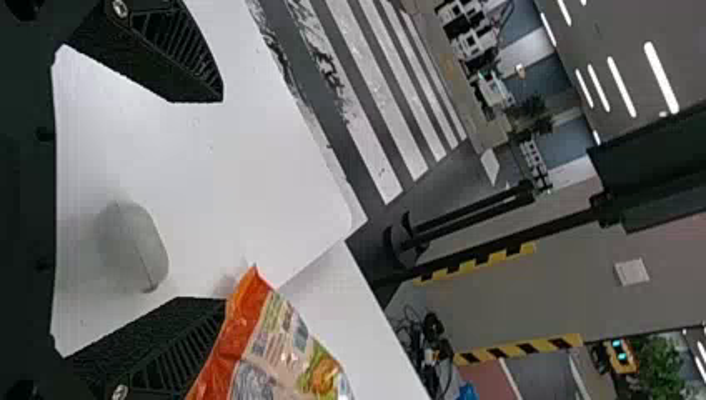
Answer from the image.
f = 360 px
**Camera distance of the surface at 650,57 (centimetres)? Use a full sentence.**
The surface at 650,57 has a depth from the camera of 492 cm.

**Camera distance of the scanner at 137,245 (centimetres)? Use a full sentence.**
The scanner at 137,245 has a depth from the camera of 30 cm.

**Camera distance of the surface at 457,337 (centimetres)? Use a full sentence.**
The surface at 457,337 has a depth from the camera of 237 cm.

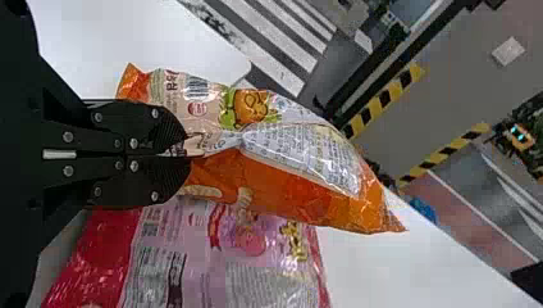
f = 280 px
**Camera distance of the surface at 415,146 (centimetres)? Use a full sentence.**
The surface at 415,146 has a depth from the camera of 215 cm.

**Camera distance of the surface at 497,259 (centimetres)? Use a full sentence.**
The surface at 497,259 has a depth from the camera of 268 cm.

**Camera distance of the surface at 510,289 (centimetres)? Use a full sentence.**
The surface at 510,289 has a depth from the camera of 64 cm.

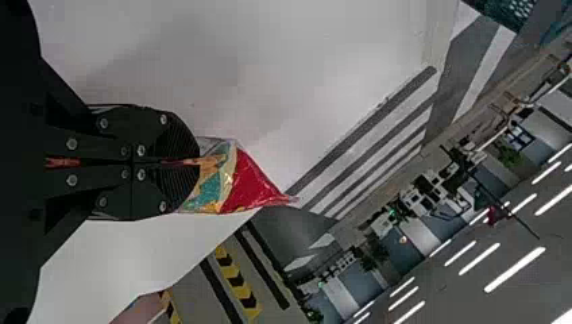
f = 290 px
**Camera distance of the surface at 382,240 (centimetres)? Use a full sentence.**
The surface at 382,240 has a depth from the camera of 1442 cm.

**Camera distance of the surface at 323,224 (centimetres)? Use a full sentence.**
The surface at 323,224 has a depth from the camera of 569 cm.

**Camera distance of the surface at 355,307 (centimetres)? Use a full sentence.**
The surface at 355,307 has a depth from the camera of 1390 cm.

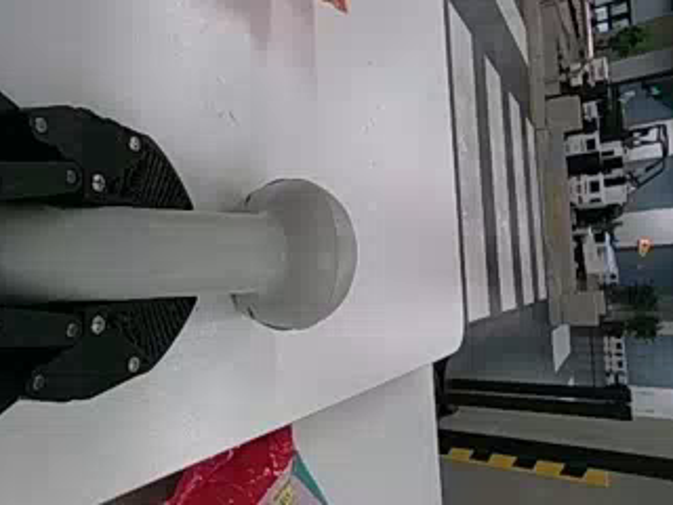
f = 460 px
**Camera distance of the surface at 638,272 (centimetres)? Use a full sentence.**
The surface at 638,272 has a depth from the camera of 1295 cm.

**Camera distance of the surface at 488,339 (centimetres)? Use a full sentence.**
The surface at 488,339 has a depth from the camera of 346 cm.

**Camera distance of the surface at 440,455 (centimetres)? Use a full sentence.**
The surface at 440,455 has a depth from the camera of 220 cm.

